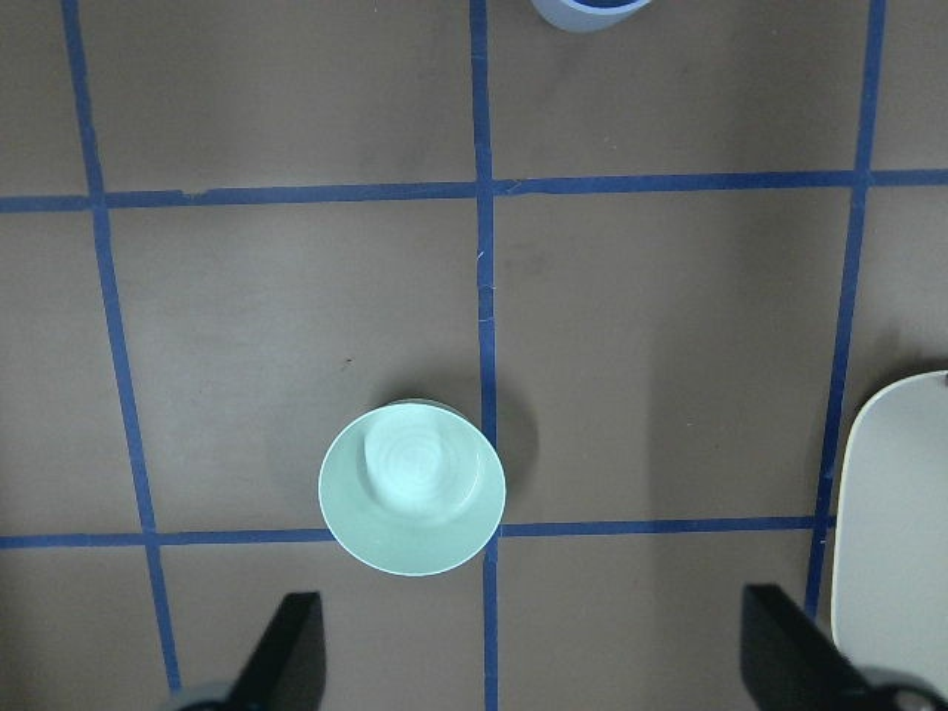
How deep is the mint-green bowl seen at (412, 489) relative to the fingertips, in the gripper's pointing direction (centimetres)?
32 centimetres
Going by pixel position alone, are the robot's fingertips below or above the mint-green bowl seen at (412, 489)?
below
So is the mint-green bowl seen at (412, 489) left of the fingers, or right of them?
left
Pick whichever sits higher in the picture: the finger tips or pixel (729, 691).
the finger tips
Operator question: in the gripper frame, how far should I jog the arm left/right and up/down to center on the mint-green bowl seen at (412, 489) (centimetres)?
6 centimetres to the left, 7 centimetres down
